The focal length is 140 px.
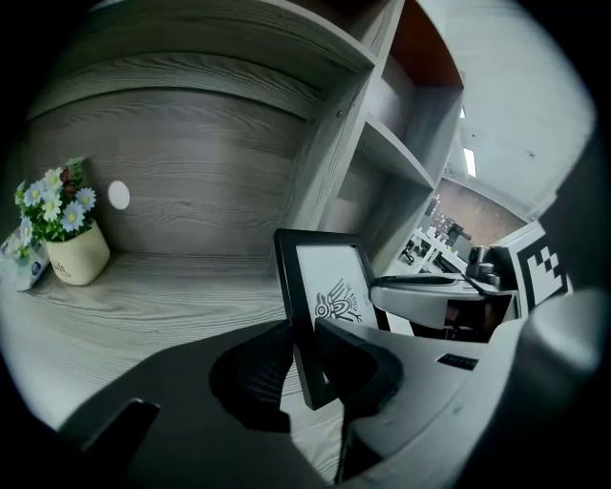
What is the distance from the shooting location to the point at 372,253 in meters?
0.375

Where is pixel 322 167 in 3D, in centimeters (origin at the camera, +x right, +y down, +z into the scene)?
(1.9, -9.0, 15.5)

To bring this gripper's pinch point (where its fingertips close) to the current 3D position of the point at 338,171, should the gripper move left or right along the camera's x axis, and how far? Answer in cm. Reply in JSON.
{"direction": "right", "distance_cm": 2.5}

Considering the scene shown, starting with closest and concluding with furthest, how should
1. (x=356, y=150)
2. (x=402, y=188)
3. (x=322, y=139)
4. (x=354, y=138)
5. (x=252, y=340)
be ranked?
(x=252, y=340), (x=354, y=138), (x=322, y=139), (x=356, y=150), (x=402, y=188)

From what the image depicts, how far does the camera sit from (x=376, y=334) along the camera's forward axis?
6.7 cm

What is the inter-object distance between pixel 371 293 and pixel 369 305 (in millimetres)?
12

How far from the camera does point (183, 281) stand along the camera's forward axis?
0.190 m

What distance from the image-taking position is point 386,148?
164 millimetres

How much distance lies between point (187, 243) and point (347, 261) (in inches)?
10.93

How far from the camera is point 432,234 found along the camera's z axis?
1.787 meters

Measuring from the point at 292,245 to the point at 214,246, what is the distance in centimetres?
20.9

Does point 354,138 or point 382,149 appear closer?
point 354,138

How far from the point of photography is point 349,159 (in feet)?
0.429

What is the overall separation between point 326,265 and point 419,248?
11.907 feet

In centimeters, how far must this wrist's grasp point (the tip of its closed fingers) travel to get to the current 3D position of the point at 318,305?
0.9

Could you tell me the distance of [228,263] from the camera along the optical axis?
0.261 m

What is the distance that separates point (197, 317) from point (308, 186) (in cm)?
23.2

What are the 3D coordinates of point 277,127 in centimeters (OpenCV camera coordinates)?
(-4.6, -18.7, 19.0)

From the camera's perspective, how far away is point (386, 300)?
121 millimetres

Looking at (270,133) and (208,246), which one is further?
(208,246)

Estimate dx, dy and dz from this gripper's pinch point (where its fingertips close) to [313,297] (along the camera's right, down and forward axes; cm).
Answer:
(-0.1, -0.8, 1.0)

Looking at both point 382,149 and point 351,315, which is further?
point 382,149

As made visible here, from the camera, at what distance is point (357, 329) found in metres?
0.079

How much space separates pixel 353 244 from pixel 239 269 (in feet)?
0.695

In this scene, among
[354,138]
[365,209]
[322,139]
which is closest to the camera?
[354,138]

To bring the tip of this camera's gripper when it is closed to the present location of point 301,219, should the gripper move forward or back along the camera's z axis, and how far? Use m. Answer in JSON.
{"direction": "forward", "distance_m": 0.084}

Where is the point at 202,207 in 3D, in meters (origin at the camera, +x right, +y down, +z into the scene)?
(-0.175, -0.063, 0.210)
